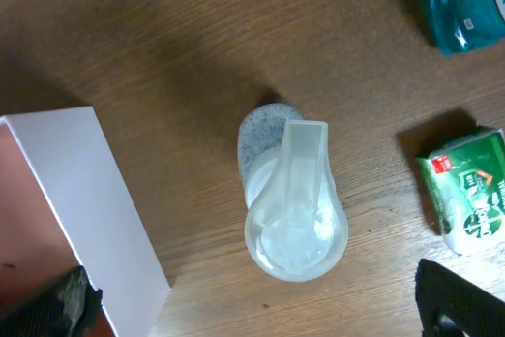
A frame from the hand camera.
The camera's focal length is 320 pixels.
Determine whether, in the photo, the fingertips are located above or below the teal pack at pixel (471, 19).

Below.

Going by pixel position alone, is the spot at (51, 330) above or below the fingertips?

Below.

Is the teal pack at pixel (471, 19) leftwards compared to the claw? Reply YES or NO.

NO.

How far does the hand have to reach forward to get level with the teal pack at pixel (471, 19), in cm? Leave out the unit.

13.3

